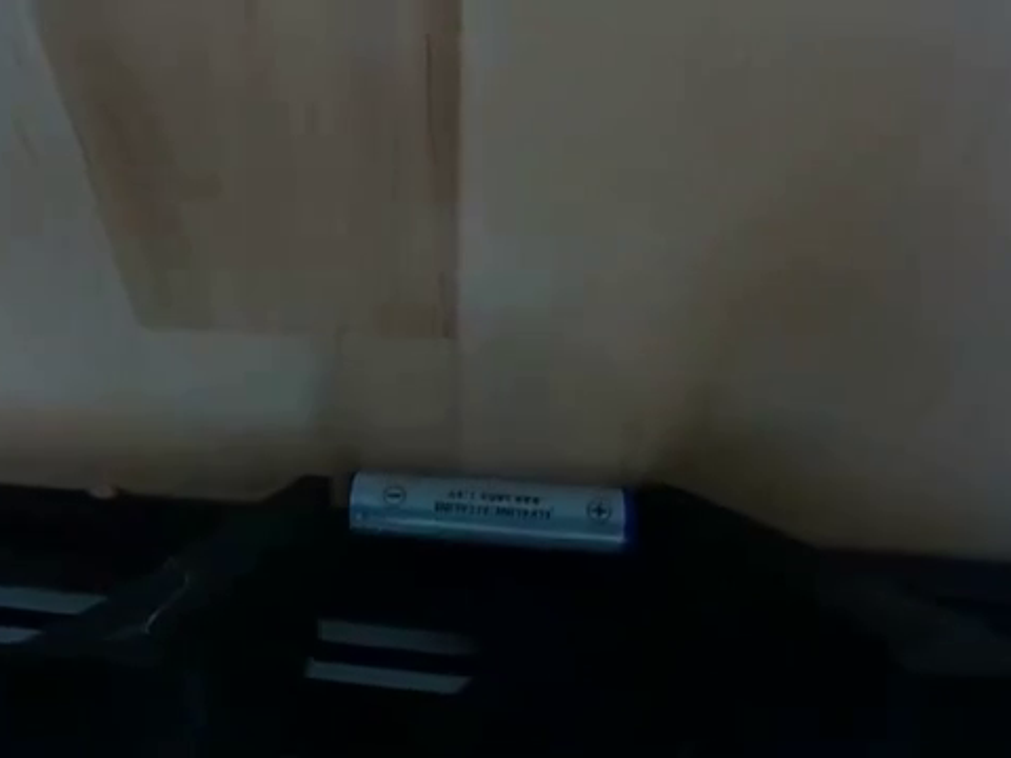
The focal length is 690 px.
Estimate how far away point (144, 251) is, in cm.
8.2
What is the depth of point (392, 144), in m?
0.070
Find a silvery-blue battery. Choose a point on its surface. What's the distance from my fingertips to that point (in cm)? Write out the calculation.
Where the fingertips would meet: at (487, 501), depth ≈ 10.9 cm
Silvery-blue battery: at (489, 506), depth ≈ 9.3 cm
Forward = object depth - fingertip depth = 9.3 - 10.9 = -1.6 cm
Right of the fingertips ≈ -0.1 cm
Down from the fingertips ≈ -0.2 cm
Straight-line distance = sqrt(forward^2 + right^2 + down^2) = sqrt((-1.6)^2 + (-0.1)^2 + (-0.2)^2) = 1.6 cm
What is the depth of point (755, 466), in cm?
9.1
